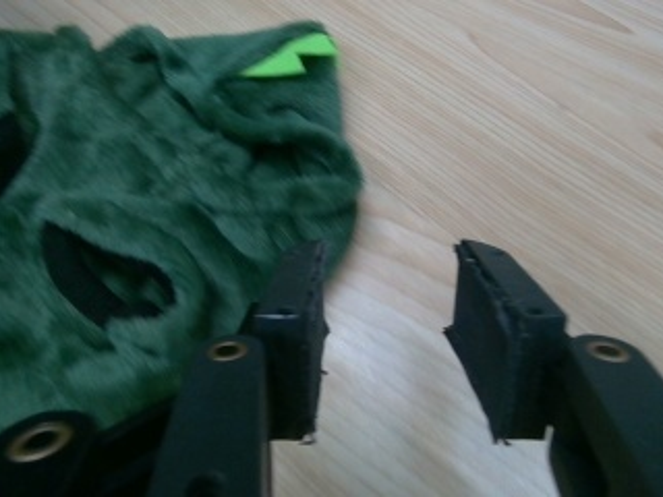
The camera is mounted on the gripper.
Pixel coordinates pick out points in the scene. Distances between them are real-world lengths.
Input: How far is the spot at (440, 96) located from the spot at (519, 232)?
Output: 0.072 meters
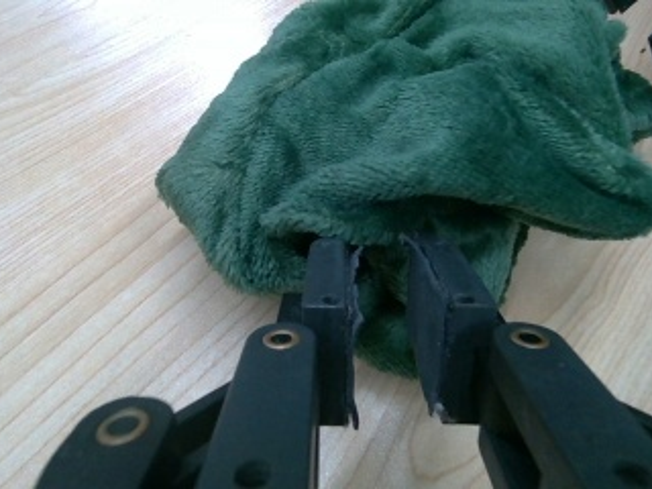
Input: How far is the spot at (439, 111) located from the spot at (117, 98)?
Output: 0.162 meters
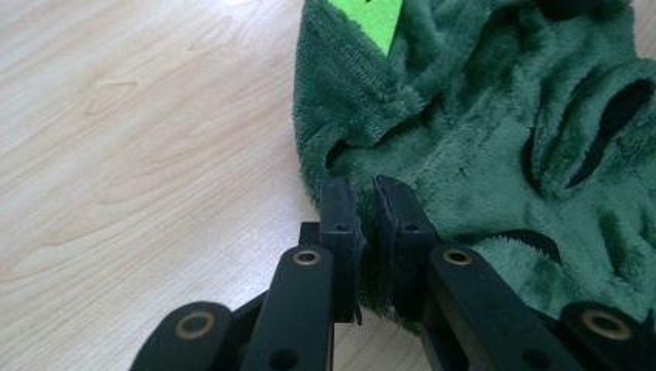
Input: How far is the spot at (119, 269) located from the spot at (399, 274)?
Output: 0.143 meters
